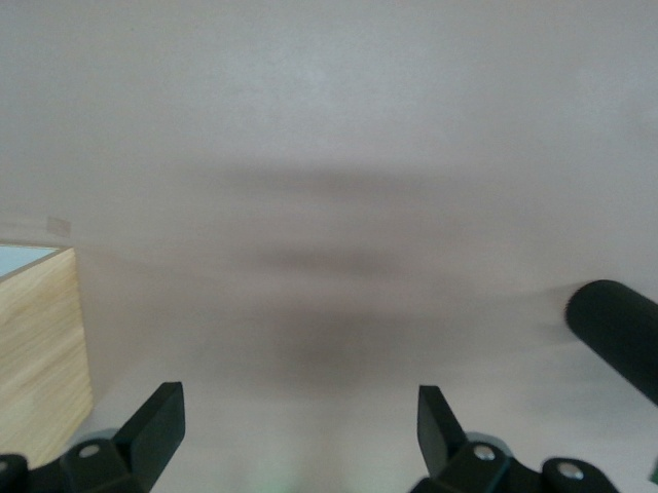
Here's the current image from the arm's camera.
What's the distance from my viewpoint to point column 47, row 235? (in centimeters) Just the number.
50.9

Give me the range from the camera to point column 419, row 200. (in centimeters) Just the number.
50.4

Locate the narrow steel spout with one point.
not in view

